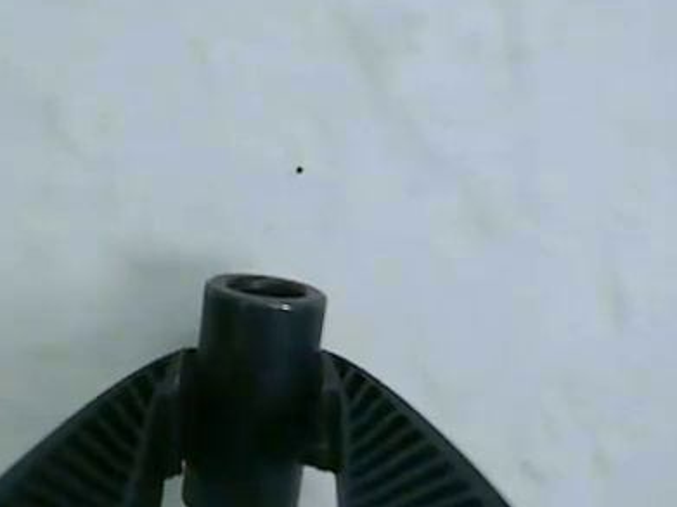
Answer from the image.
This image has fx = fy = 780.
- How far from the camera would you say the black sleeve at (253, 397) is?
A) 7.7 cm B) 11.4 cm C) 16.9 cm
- B) 11.4 cm
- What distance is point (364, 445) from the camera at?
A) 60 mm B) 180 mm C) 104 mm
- C) 104 mm
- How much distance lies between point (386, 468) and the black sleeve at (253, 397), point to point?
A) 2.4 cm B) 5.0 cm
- A) 2.4 cm
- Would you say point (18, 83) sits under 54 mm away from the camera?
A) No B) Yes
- A) No
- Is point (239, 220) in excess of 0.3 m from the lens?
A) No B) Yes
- A) No
